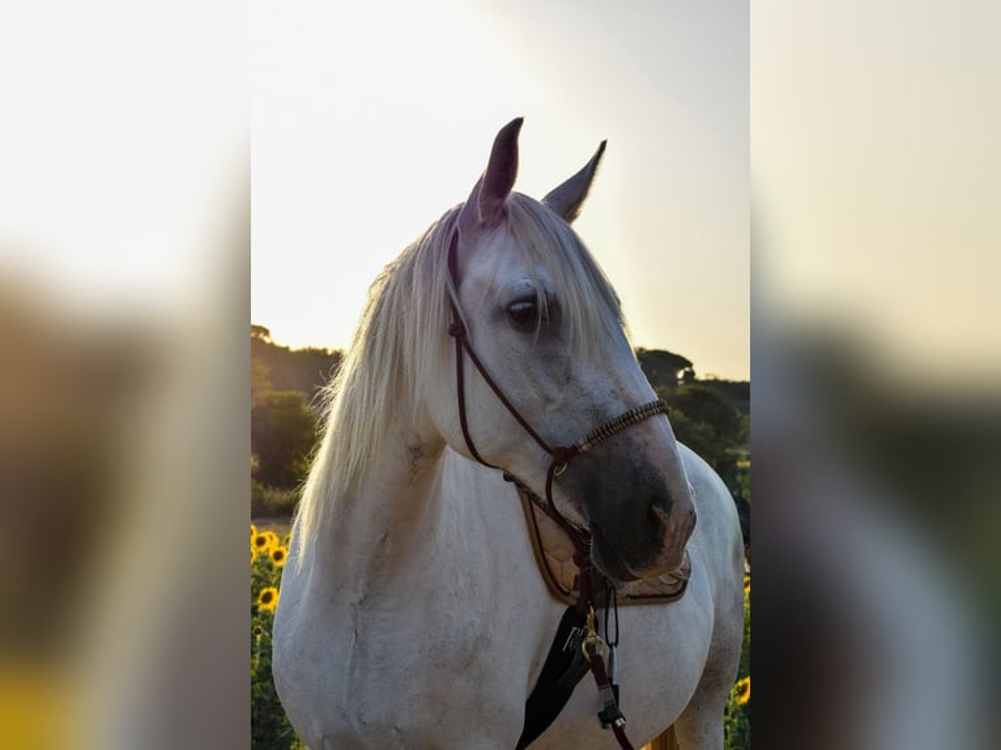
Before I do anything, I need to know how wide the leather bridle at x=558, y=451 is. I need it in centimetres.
Somewhere near 28.4 cm.
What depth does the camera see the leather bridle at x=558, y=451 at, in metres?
The depth is 1.864 m.
